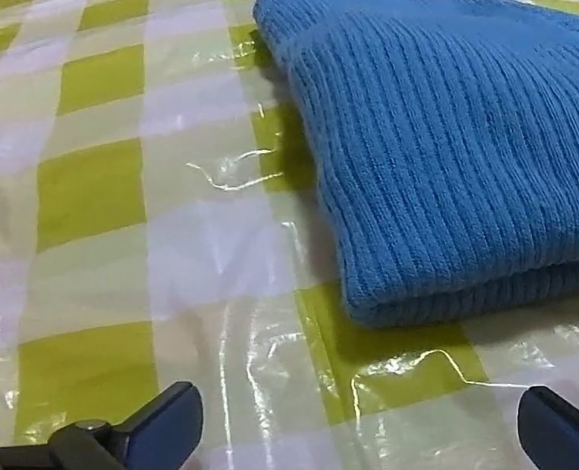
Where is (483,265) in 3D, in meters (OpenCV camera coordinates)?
(0.062, 0.010, 0.176)

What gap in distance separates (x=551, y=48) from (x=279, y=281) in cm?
15.5

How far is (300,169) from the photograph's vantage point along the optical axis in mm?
259

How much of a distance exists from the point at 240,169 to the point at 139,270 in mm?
68

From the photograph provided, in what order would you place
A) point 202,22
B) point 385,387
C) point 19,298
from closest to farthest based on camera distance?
point 385,387 < point 19,298 < point 202,22

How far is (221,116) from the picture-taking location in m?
0.292

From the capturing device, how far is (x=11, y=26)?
0.425m

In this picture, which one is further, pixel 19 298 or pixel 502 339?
pixel 19 298

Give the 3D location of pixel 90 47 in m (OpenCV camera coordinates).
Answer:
(-0.141, -0.131, 0.370)

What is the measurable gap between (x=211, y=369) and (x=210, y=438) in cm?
2.6

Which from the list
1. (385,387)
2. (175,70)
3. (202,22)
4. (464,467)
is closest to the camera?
(464,467)

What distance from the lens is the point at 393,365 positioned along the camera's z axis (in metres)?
0.186

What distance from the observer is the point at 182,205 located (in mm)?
250

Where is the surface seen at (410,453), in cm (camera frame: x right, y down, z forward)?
(3.6, 6.7, 16.4)

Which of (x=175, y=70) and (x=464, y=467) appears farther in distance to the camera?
(x=175, y=70)

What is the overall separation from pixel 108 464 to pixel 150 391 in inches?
4.24

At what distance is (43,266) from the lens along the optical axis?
23.4cm

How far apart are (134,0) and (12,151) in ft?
0.652

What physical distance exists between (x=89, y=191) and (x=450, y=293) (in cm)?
17.3

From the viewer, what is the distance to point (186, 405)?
5.24 inches

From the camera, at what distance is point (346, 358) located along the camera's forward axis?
7.49 inches

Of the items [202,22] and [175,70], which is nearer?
[175,70]

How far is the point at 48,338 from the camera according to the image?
20.6 centimetres
